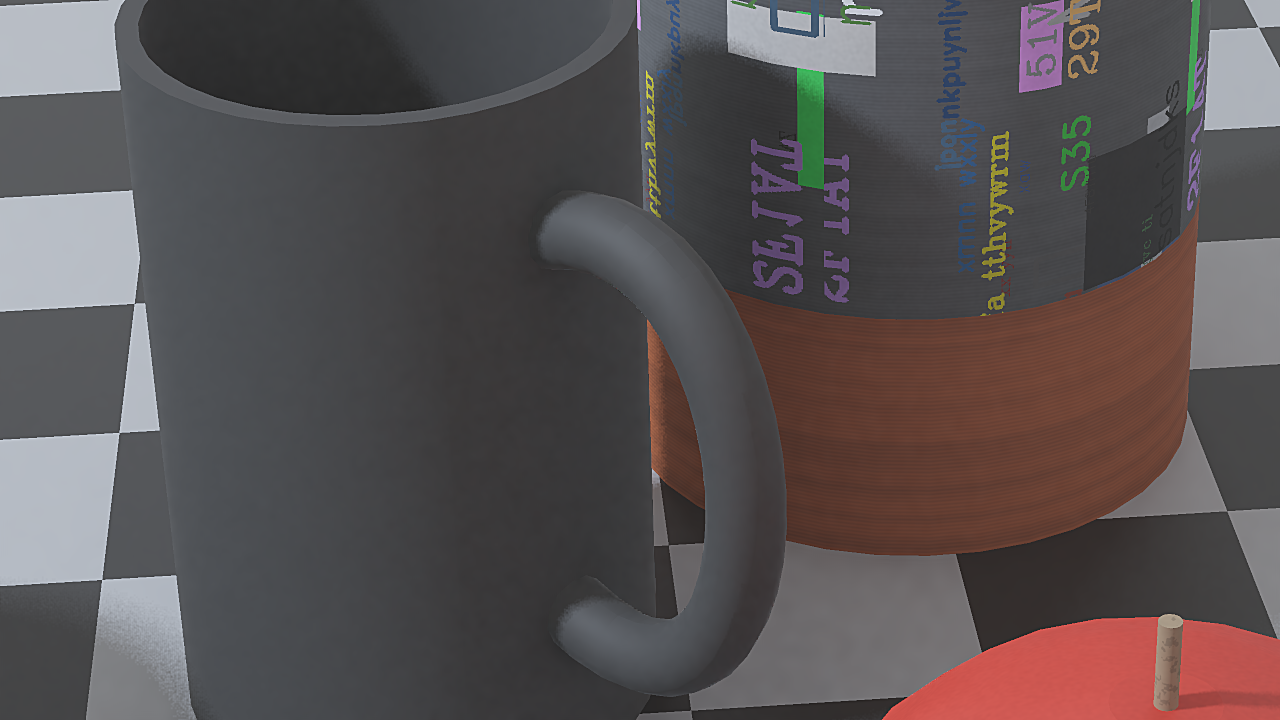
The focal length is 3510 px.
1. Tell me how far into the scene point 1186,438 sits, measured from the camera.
Roughly 54.3 centimeters.
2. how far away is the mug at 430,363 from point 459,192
My estimate is 2.3 centimeters.
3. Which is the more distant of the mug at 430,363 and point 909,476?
It's point 909,476.
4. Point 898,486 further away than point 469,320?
yep
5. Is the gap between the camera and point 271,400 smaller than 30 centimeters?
nope
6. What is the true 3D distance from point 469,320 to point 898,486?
10.1 centimeters
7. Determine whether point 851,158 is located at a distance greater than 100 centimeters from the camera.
nope
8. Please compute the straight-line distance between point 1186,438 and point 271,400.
Looks like 16.7 centimeters.
